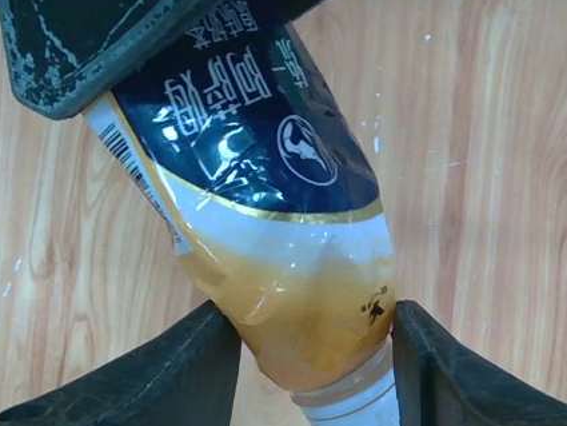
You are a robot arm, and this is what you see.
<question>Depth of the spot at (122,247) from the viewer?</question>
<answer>267 millimeters</answer>
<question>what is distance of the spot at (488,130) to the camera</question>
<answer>334 millimeters</answer>
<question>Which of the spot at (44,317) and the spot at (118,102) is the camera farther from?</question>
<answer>the spot at (44,317)</answer>
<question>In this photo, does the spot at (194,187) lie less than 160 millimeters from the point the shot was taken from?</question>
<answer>yes</answer>
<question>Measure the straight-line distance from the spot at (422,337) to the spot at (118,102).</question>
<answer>75 millimeters</answer>
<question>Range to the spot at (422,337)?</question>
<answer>108 millimeters</answer>
